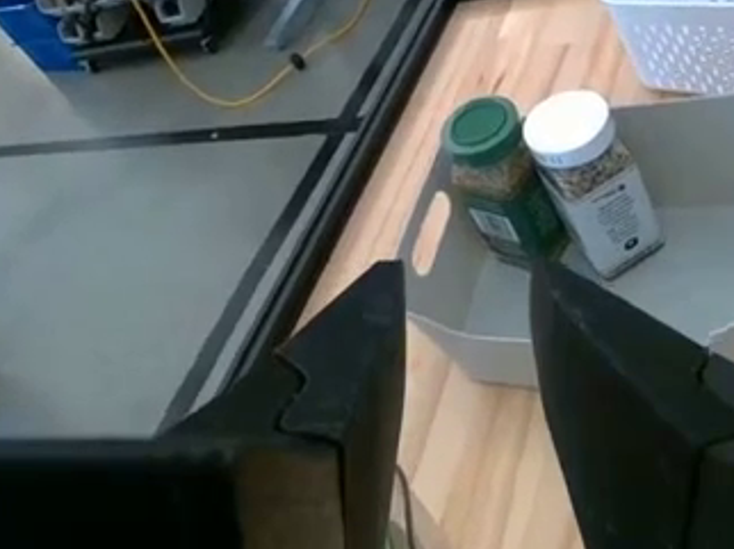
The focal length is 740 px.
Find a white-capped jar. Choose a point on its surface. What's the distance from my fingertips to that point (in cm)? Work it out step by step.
Where the fingertips would meet: pixel (473, 302), depth ≈ 11.0 cm
White-capped jar: pixel (584, 158), depth ≈ 36.5 cm
Ahead = object depth - fingertip depth = 36.5 - 11.0 = 25.5 cm
Right of the fingertips ≈ 7.8 cm
Down from the fingertips ≈ -2.6 cm
Distance = sqrt(ahead^2 + right^2 + down^2) = sqrt(25.5^2 + 7.8^2 + (-2.6)^2) = 26.8 cm
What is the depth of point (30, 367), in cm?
211.8
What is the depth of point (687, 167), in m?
0.40
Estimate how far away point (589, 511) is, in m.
0.08
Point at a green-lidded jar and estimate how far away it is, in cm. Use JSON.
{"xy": [493, 169], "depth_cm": 39.7}
